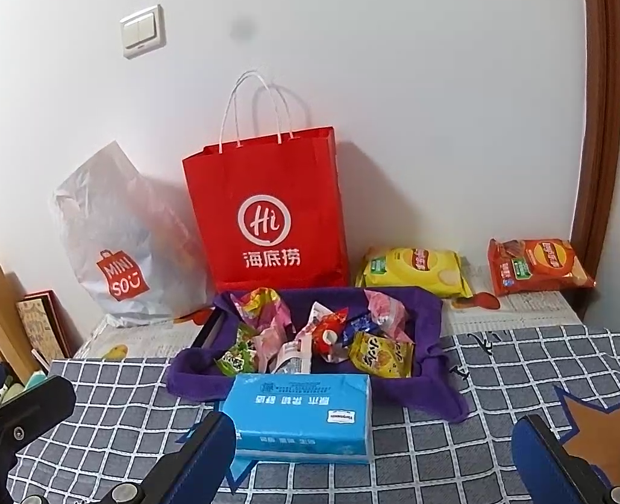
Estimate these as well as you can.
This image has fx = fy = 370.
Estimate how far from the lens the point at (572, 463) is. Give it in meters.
0.062 m
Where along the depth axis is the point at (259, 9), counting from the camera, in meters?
0.511 m
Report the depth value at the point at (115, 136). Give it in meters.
0.629 m
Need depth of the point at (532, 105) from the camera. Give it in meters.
0.525 m
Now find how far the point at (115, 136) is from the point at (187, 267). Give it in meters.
0.306 m
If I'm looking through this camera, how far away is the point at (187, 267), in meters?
0.621 m
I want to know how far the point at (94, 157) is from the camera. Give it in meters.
0.487 m
